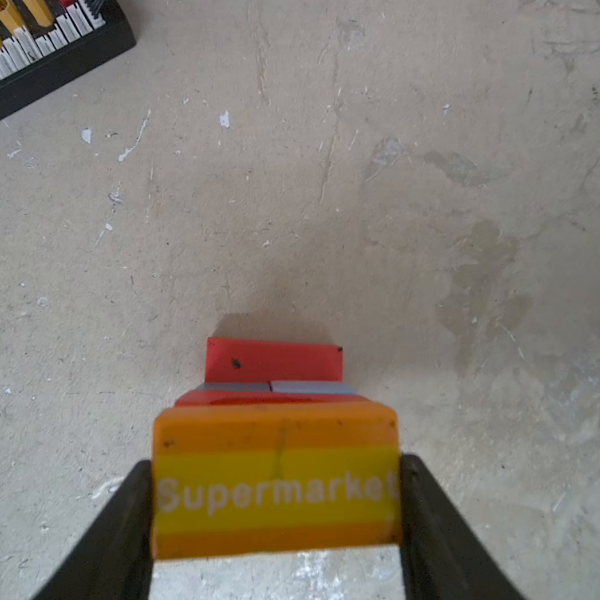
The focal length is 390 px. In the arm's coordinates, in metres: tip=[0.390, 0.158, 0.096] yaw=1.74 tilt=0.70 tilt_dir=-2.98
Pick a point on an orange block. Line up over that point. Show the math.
Orange block: at (276, 435)
Spot straight below the gripper: (264, 484)
Gap right in the picture ~ 0.003 m
Gap up in the picture ~ 0.012 m
Picture right, in the arm's axes = (cos(yaw), sin(yaw)) = (cos(1.74), sin(1.74)) = (-0.168, 0.986)
Picture up, in the arm's axes = (-sin(yaw), cos(yaw)) = (-0.986, -0.168)
Move = gap right * picture right + gap up * picture up = 0.003 * (-0.168, 0.986) + 0.012 * (-0.986, -0.168) = (-0.012, 0.001) m
Goal = tip + move = (0.390, 0.158) + (-0.012, 0.001) = (0.378, 0.159) m
Length of the move = sqrt((-0.012)**2 + 0.001**2) = 0.012 m
Already lined up (within 0.02 m)? 0.012 < 0.02, so yes
